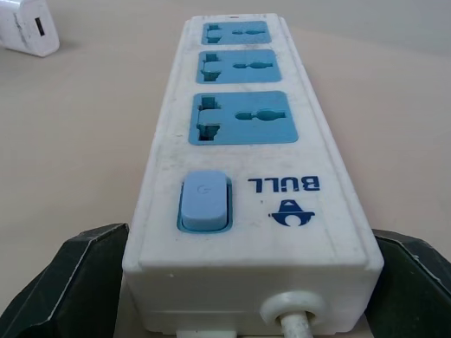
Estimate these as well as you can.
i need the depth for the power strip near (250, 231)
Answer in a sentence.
The power strip near (250, 231) is at a depth of 74 mm.
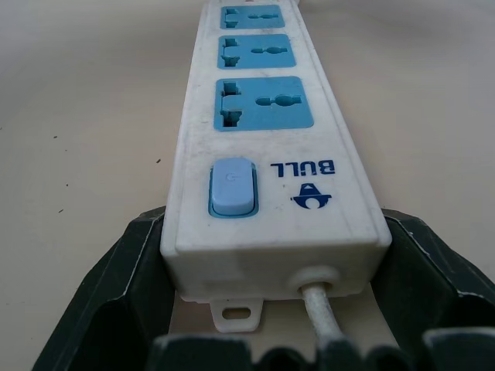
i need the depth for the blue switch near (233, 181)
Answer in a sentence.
The blue switch near (233, 181) is at a depth of 78 mm.
